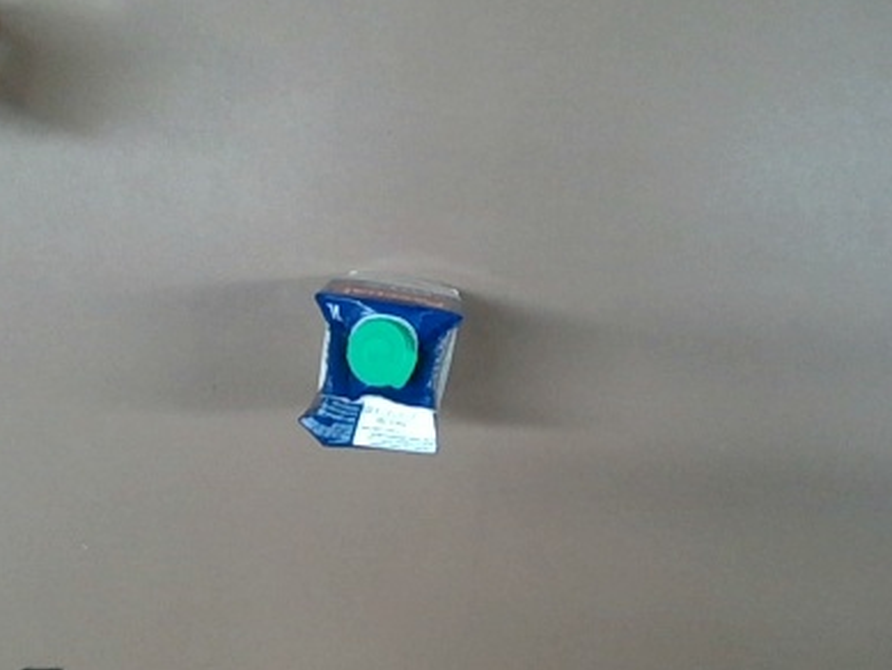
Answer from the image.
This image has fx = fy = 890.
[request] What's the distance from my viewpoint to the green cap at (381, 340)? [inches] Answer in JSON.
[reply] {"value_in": 15.9}
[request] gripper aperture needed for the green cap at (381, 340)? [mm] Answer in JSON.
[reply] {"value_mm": 32}
